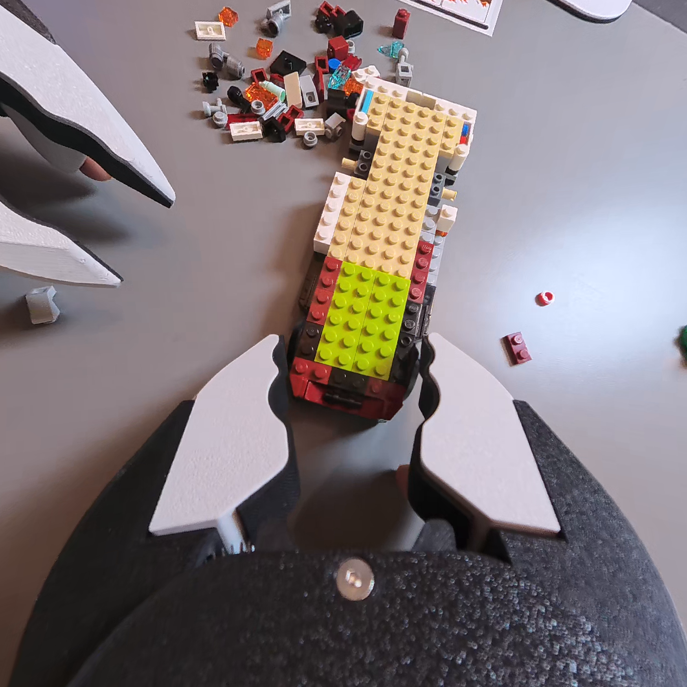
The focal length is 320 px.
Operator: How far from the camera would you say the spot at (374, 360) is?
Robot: The spot at (374, 360) lies at roughly 13.4 cm from the camera.
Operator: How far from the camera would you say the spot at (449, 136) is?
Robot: The spot at (449, 136) lies at roughly 17.2 cm from the camera.
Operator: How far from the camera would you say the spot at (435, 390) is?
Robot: The spot at (435, 390) lies at roughly 9.5 cm from the camera.
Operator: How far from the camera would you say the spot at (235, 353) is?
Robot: The spot at (235, 353) lies at roughly 15.3 cm from the camera.
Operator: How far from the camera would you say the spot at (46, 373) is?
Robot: The spot at (46, 373) lies at roughly 14.5 cm from the camera.
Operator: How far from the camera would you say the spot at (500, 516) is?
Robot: The spot at (500, 516) lies at roughly 5.9 cm from the camera.
